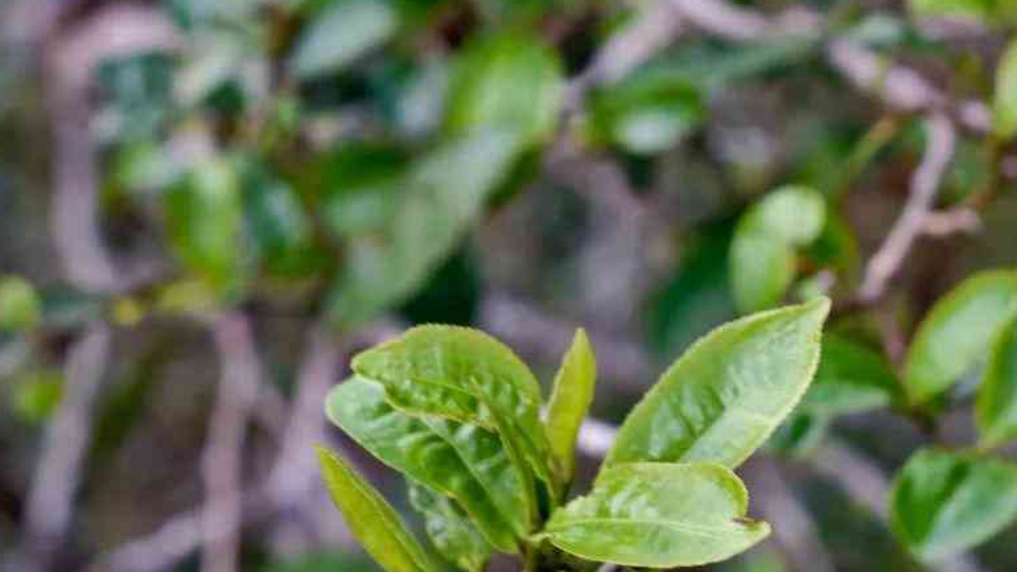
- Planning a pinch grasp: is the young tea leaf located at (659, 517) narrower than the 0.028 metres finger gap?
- Yes.
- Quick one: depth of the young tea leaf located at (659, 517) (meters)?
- 0.267 metres.
